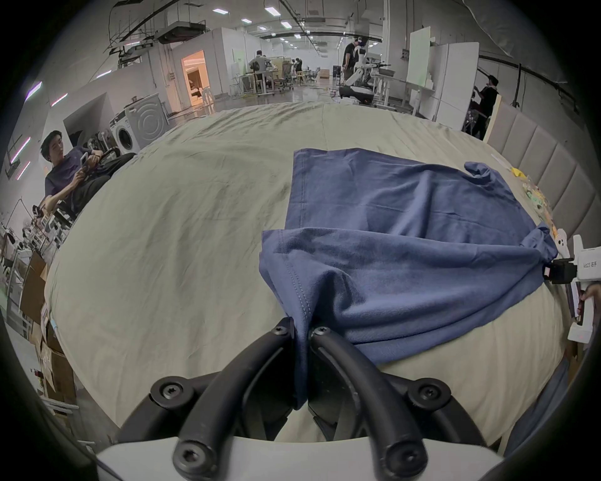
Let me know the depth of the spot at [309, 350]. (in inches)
The range from the camera to the spot at [309, 350] is 3.3in.
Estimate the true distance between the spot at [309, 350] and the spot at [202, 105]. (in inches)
The estimated distance from the spot at [202, 105] to the spot at [309, 350] is 275.5in.
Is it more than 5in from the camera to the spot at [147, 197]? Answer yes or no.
yes
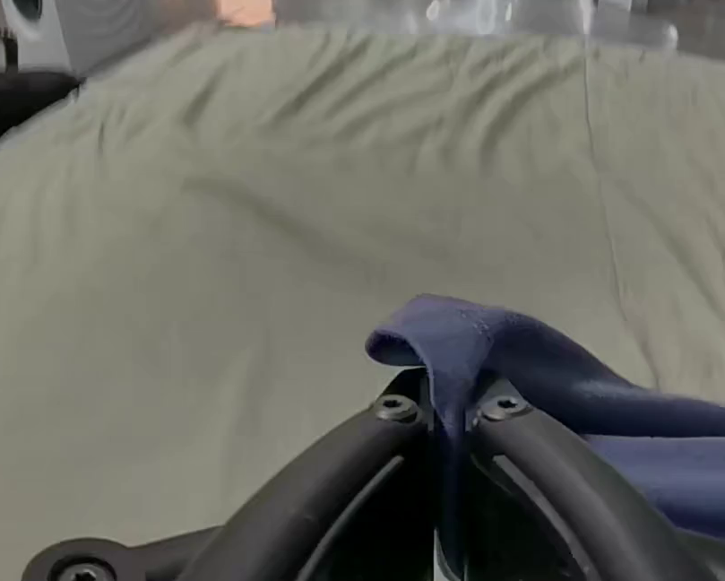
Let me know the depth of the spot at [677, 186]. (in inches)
The range from the camera to the spot at [677, 186] is 19.3in.
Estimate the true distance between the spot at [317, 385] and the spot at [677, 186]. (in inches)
The estimated distance from the spot at [677, 186] to the spot at [317, 385] is 17.2in.
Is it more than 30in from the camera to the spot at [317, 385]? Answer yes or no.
no
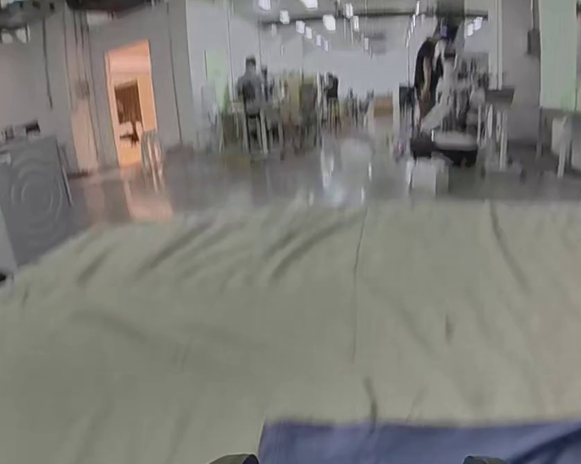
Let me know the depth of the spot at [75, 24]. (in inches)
The range from the camera to the spot at [75, 24] is 245.2in.
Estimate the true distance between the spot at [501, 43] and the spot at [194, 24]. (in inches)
The estimated distance from the spot at [194, 24] to the spot at [501, 43] is 200.4in.
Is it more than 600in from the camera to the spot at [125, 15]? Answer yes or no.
no
